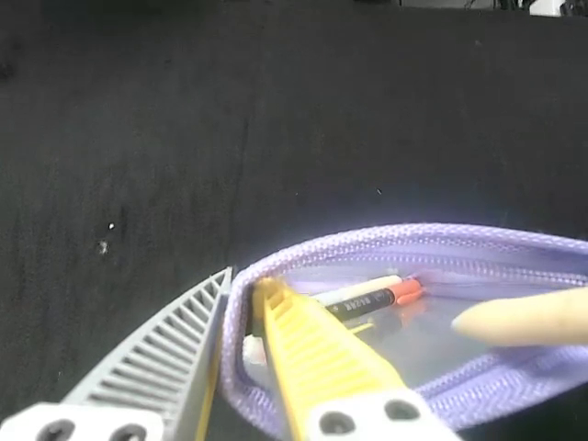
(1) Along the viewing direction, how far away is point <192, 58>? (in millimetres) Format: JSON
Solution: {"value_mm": 337}
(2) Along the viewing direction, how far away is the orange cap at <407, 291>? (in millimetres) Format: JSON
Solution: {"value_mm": 162}
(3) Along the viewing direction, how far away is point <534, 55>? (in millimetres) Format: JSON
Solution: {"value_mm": 320}
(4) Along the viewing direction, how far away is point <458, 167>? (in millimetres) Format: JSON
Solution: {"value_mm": 300}
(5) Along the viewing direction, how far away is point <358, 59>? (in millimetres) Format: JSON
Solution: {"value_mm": 329}
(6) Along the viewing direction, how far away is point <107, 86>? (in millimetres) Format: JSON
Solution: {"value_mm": 334}
